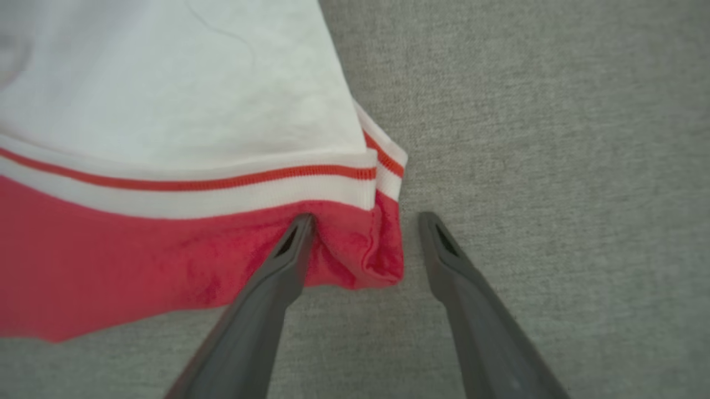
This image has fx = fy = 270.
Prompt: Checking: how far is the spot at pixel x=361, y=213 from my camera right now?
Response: 94 mm.

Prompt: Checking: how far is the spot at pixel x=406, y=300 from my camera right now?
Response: 92 mm.

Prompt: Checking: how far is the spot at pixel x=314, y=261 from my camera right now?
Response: 97 mm.

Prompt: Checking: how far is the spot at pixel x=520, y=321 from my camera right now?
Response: 88 mm.

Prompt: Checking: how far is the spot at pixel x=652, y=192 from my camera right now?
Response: 86 mm.

